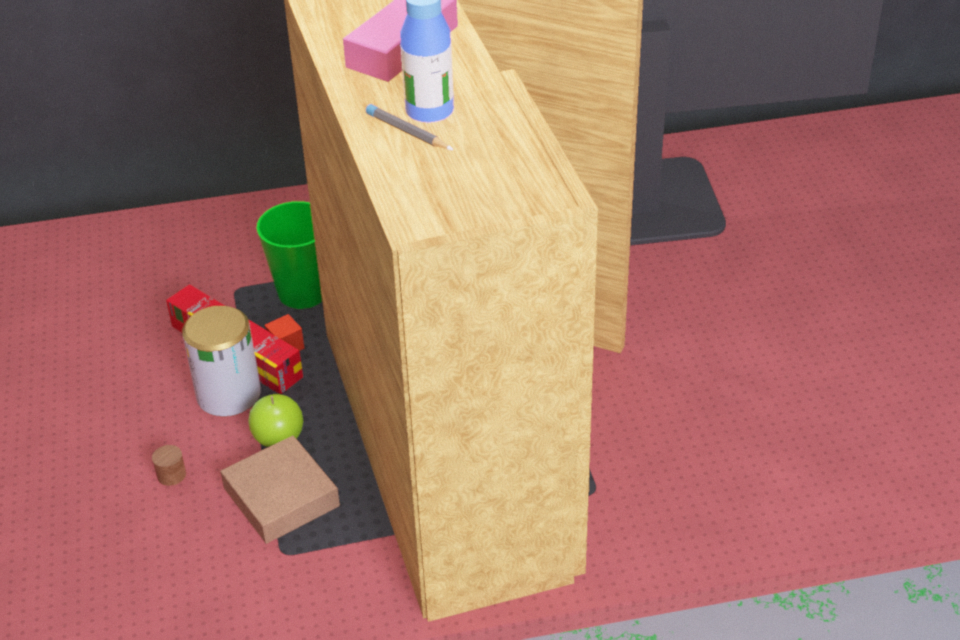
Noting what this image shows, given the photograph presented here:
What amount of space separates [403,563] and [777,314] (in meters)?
0.576

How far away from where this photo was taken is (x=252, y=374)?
168.2 cm

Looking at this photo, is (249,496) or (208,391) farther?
(208,391)

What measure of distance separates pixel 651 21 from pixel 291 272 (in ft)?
1.723

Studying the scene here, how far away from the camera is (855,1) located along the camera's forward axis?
1.806m

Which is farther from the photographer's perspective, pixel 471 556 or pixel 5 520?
pixel 5 520

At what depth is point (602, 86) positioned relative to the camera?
5.007 ft

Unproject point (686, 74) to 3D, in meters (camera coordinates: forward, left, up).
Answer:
(1.844, -0.255, 0.304)

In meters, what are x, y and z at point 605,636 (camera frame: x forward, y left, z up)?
(2.557, -0.215, -0.543)

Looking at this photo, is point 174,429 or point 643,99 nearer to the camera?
point 174,429

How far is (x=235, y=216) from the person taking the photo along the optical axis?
1.978 meters

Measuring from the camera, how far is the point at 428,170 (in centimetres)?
124.5

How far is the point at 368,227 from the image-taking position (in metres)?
1.267

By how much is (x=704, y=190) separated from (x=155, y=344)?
0.740 meters

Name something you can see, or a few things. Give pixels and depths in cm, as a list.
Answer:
- cup (291, 261): 177.1 cm
- cube (287, 331): 175.7 cm

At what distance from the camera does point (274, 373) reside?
170.3cm

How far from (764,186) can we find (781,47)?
225mm

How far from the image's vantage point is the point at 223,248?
1928 millimetres
